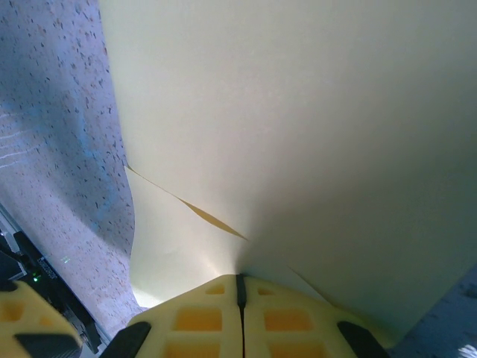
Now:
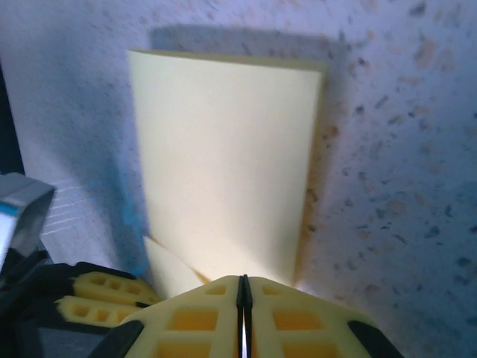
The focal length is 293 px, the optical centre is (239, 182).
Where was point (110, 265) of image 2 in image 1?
[71, 208]
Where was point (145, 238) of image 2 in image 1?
[119, 170]
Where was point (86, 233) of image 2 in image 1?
[31, 168]
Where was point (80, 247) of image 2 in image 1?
[27, 185]
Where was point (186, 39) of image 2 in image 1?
out of view
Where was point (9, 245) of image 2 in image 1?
out of view
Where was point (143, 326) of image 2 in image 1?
on the gripper
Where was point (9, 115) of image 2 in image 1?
out of view
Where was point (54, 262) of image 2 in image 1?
[1, 203]
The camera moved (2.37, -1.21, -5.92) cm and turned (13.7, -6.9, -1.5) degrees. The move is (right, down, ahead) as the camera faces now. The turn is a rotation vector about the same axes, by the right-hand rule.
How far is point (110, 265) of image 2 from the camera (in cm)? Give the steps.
Same point in image 1: (71, 208)
Lens distortion: small
With the camera's turn undone = (71, 208) rotated by (-13.7, 6.9, 1.5) degrees = (107, 274)
Shift in y = 274 - 265 = 9 px, too small to triangulate
Estimated depth ≈ 25.8 cm
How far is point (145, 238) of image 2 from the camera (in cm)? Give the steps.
Same point in image 1: (119, 170)
Lens distortion: small
With the camera's turn undone = (119, 170) rotated by (-13.7, 6.9, 1.5) degrees = (156, 237)
Shift in x = 156 - 145 = 11 px
Pixels from centre = 156 - 239 = -83 px
Depth = (focal length * move right - pixels from centre * move ahead) / shift = (293 * 2.37 - (-83) * (-5.92)) / 11 = (694.41 - 491.36) / 11 = 203.05 / 11 = 18.5 cm
